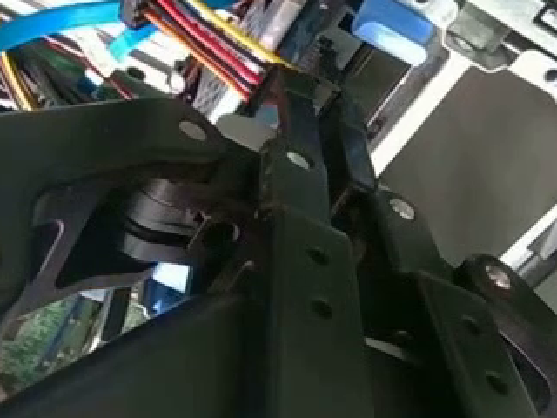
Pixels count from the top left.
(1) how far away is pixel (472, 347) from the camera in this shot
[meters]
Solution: 0.090 m
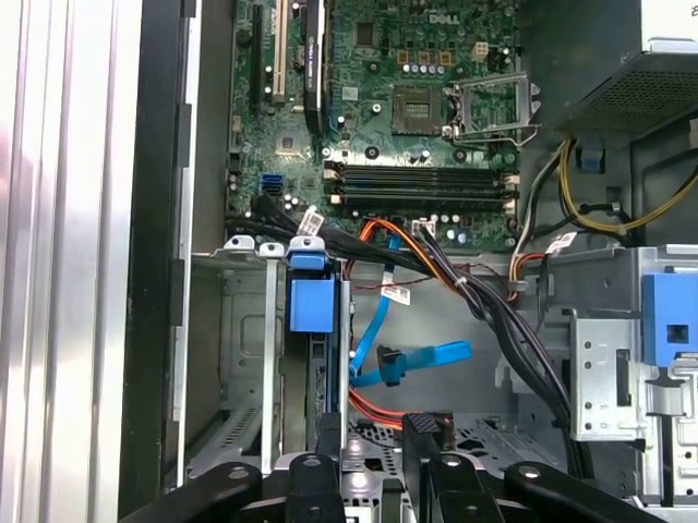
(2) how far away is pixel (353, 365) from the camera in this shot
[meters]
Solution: 0.291 m
